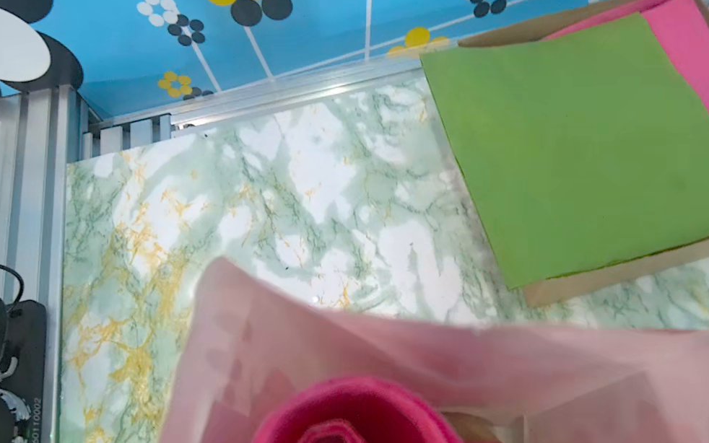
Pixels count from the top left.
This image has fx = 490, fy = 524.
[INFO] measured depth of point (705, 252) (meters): 0.35
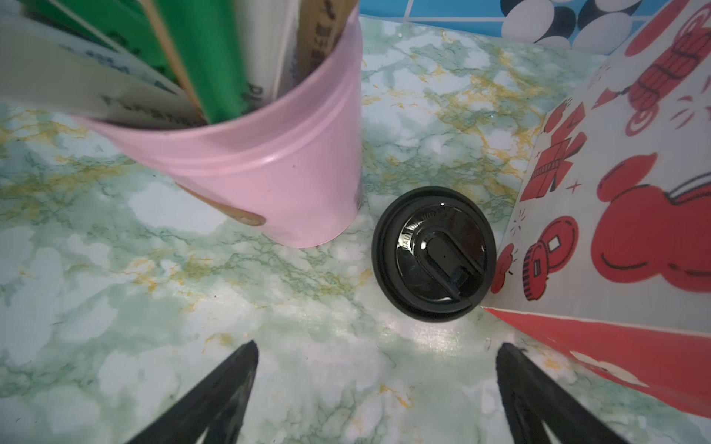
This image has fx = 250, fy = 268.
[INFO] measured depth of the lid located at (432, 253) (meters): 0.16
